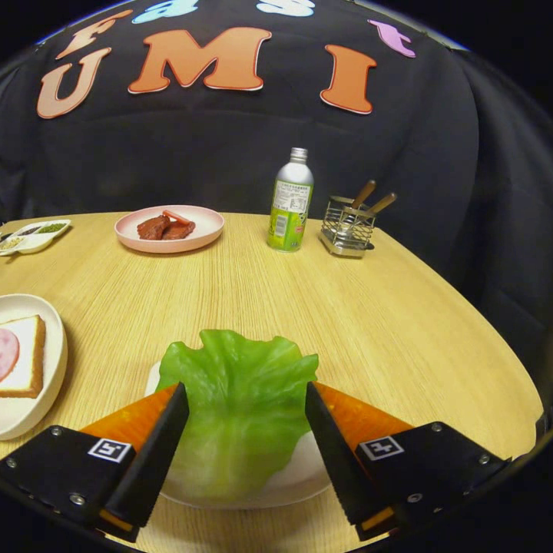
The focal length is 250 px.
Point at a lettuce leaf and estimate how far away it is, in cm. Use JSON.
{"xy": [237, 407], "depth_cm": 15.1}
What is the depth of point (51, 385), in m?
0.133
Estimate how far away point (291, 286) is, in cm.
33.5
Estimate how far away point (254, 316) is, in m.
0.274
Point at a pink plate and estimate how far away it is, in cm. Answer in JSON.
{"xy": [170, 246], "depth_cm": 37.0}
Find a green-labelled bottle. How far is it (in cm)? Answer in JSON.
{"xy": [290, 201], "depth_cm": 37.2}
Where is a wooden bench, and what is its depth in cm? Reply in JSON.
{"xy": [287, 307], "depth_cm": 29.4}
